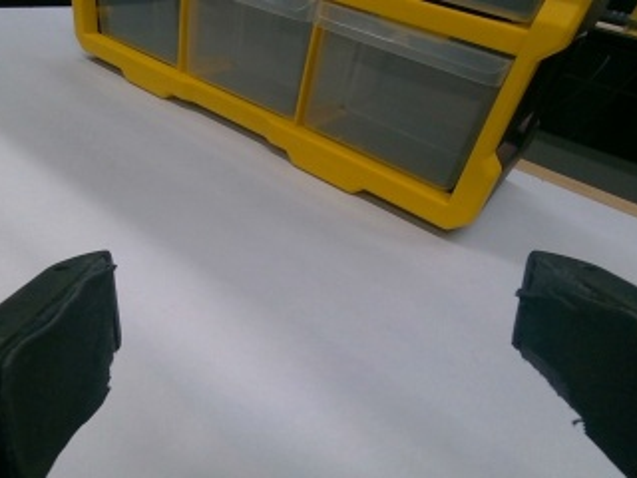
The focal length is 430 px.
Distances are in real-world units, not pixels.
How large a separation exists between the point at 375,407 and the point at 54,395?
12.7 centimetres

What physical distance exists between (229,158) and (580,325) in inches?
10.11

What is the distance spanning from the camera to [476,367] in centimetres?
19.6

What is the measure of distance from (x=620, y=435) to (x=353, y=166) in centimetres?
22.8

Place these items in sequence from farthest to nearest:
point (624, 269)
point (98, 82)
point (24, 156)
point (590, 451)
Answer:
1. point (98, 82)
2. point (624, 269)
3. point (24, 156)
4. point (590, 451)

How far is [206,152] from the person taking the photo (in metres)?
0.301

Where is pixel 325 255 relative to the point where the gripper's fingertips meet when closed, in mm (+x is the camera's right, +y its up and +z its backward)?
(5, -3, -123)

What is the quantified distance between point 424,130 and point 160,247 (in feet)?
0.544

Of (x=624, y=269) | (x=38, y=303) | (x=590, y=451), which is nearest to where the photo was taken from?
(x=38, y=303)

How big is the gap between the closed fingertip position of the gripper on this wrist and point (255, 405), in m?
0.071

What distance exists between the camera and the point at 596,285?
0.079 m

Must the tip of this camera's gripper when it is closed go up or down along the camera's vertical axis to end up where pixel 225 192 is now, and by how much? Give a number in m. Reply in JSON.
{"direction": "up", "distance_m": 0.036}

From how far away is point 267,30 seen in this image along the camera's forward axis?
0.961 ft

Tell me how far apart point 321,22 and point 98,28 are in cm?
25.2

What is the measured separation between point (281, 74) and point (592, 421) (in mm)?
276

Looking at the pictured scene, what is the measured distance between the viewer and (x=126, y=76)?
0.374 m

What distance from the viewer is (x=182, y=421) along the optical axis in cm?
14.4

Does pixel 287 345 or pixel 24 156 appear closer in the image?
pixel 287 345

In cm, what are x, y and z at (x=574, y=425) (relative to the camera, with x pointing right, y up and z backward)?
(10.1, -7.4, -18.1)

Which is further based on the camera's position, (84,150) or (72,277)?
(84,150)

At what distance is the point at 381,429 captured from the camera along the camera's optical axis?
160 mm

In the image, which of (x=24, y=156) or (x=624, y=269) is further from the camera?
(x=624, y=269)

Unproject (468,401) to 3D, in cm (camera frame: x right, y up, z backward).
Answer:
(6.0, -6.5, -18.0)

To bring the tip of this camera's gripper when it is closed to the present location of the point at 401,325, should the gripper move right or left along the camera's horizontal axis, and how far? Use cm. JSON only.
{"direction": "right", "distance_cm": 3.9}

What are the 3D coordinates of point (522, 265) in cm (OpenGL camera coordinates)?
(12.1, -1.6, -26.9)

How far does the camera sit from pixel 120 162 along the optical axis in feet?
0.875

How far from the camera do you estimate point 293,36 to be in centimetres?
28.3
